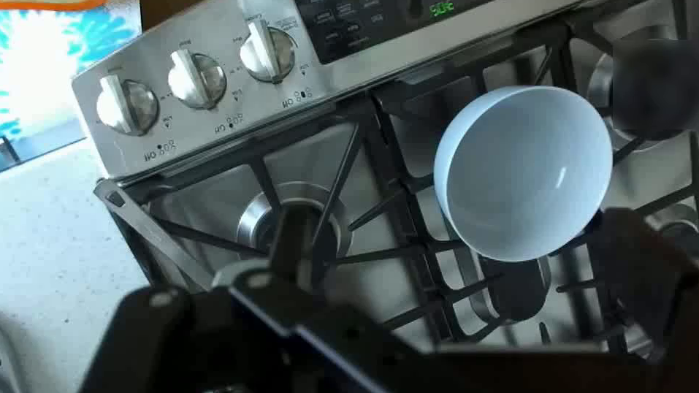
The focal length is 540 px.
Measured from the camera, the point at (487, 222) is 22.6 inches away.
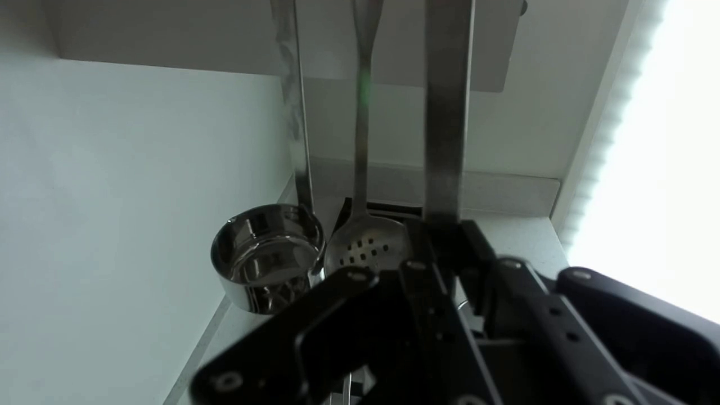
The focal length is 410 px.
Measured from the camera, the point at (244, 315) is 27.4 inches away.
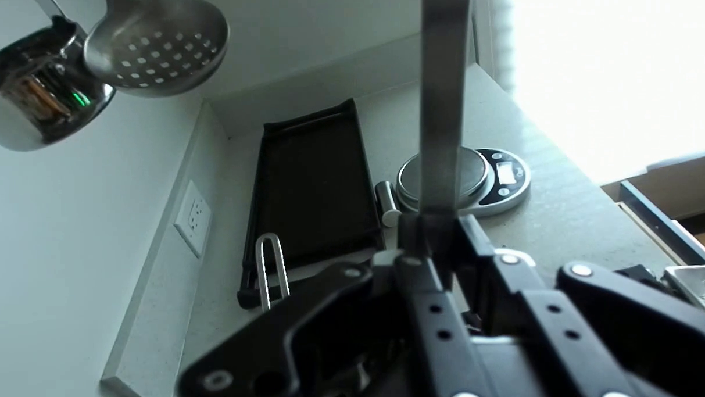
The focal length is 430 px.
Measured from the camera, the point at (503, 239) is 23.3 inches away.
